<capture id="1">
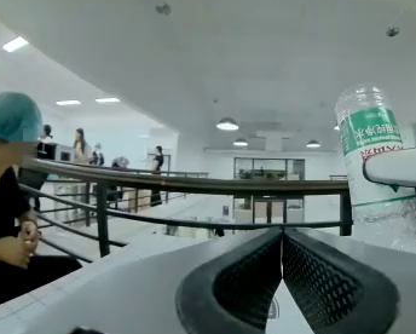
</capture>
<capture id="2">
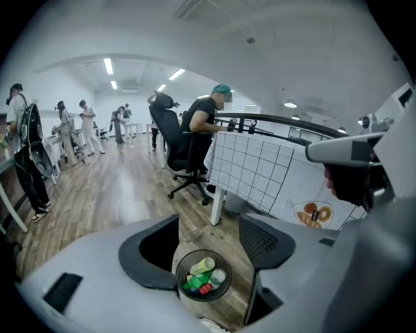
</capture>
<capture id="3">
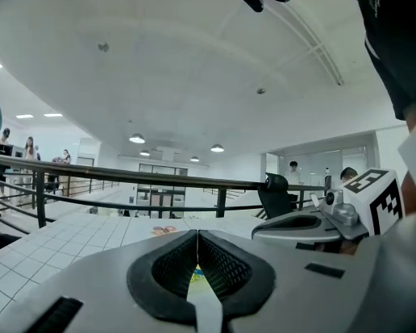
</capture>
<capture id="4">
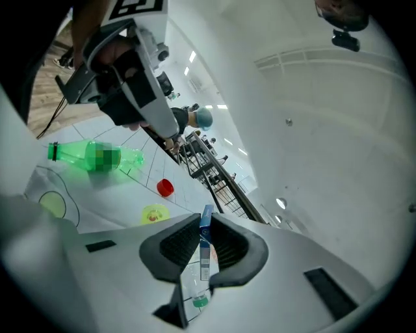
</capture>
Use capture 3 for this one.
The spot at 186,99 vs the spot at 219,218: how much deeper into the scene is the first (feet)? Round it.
9 feet
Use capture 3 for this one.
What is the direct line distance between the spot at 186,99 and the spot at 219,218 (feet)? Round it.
12 feet
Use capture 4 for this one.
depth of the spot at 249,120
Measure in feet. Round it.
9 feet
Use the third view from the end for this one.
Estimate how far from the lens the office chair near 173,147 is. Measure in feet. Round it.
3 feet
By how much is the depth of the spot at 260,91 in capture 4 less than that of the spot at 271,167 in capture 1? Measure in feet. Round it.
15 feet
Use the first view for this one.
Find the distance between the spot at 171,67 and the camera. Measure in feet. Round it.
13 feet
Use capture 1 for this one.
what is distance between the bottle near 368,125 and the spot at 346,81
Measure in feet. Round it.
16 feet
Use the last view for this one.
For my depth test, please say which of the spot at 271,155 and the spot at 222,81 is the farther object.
the spot at 271,155
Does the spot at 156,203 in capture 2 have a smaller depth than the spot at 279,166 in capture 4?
yes
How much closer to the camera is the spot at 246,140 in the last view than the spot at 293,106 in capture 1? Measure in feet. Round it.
6 feet
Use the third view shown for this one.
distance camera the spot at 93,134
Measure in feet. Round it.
10 feet
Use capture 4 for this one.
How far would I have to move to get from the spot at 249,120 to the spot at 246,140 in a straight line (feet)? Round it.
2 feet
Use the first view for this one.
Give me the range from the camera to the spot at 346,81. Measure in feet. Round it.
10 feet
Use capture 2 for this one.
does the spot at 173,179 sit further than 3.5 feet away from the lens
yes
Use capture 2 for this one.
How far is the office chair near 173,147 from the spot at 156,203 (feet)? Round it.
2 feet
